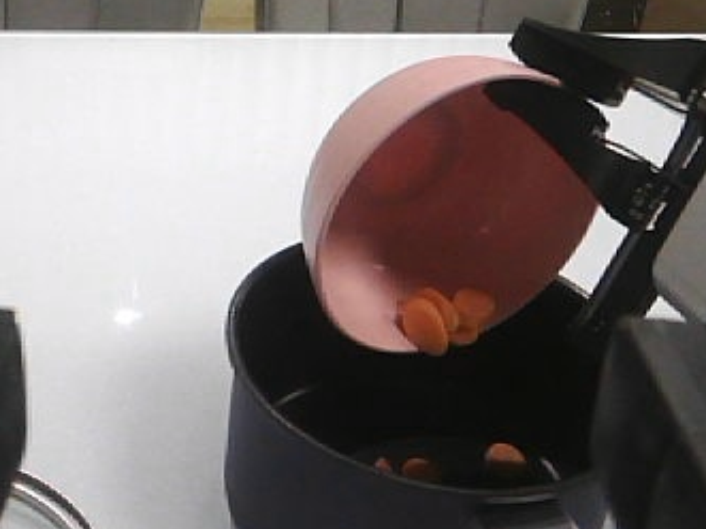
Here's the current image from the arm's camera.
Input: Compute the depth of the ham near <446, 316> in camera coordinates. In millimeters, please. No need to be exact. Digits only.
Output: 438
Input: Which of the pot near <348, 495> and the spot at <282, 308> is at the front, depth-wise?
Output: pot near <348, 495>
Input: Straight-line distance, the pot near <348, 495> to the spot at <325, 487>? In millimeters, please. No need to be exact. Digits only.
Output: 9
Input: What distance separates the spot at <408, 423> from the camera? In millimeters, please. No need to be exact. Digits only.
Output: 516
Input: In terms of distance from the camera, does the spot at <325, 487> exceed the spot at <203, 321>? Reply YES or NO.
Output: NO
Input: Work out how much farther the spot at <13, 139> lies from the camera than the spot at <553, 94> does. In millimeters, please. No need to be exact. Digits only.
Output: 331
